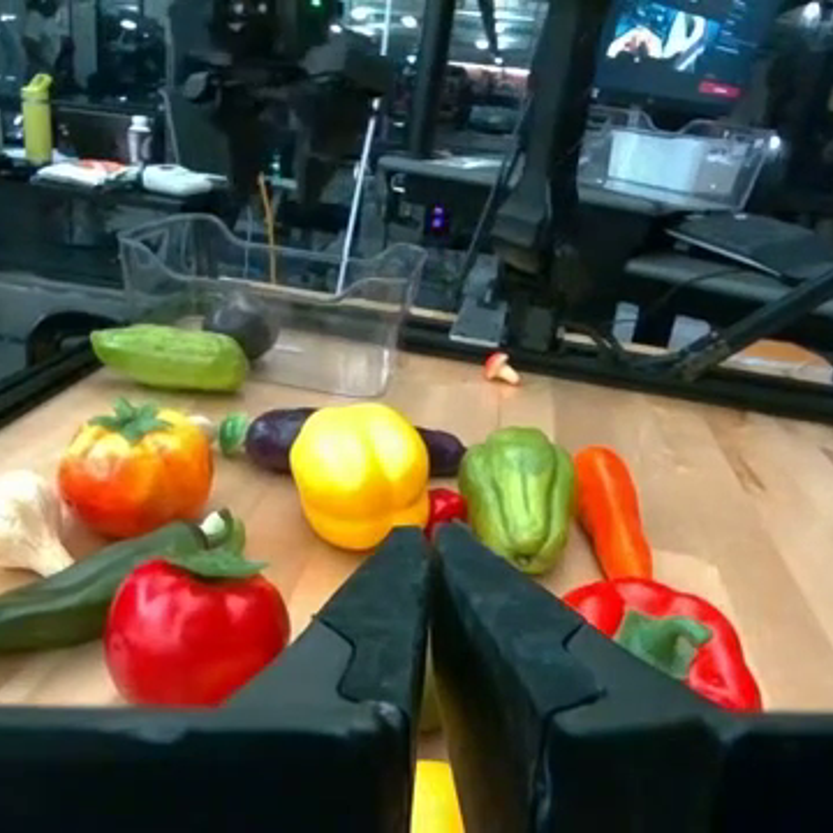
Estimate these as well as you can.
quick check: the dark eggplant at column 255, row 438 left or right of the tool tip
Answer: left
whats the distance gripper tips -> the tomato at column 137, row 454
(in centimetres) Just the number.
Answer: 31
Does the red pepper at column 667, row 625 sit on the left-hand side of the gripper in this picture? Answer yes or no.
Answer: no
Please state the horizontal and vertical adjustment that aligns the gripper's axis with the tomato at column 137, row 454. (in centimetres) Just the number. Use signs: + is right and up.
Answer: (-13, -9)
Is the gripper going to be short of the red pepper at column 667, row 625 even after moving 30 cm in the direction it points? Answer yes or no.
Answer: no
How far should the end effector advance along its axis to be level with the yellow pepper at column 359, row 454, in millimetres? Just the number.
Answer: 281
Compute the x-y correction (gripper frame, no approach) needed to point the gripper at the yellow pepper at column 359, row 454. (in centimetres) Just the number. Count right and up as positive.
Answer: (-1, -10)
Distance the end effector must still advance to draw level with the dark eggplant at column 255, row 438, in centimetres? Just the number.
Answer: 36
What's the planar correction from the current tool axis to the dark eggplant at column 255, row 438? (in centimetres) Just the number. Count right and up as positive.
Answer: (-8, -12)
